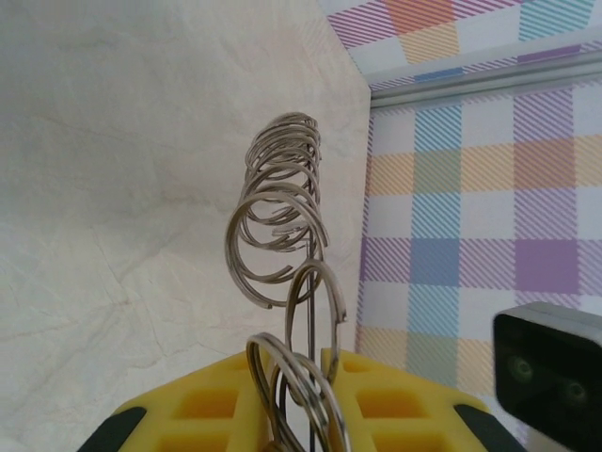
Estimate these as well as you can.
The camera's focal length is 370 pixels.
- Estimate the depth separation of the point at (421,203) relative to the point at (277,87). Measure in centimetres. Just the number.
= 29.4
- Of the point at (229,336) and the point at (474,107), which lies nearer to the camera?
= point at (229,336)
- i need the depth for the point at (483,219)
Measure in centimetres. Just the number.
= 66.4
